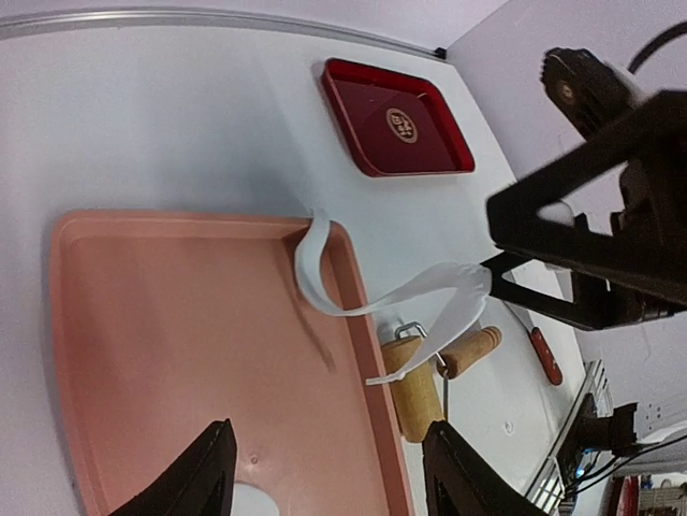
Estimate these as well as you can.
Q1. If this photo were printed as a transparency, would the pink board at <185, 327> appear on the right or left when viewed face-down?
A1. right

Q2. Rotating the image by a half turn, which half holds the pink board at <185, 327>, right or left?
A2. right

